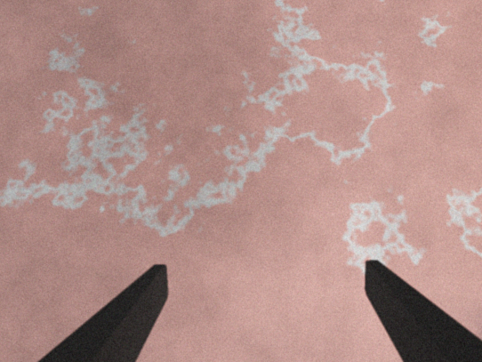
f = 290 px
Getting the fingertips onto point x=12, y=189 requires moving 21.2 centimeters to the left, 0.3 centimeters up and 13.4 centimeters forward.
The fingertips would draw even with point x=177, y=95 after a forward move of 16.9 centimeters.
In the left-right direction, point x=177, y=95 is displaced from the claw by 8.1 centimeters to the left.
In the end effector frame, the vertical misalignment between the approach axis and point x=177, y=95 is 8.3 centimeters up.
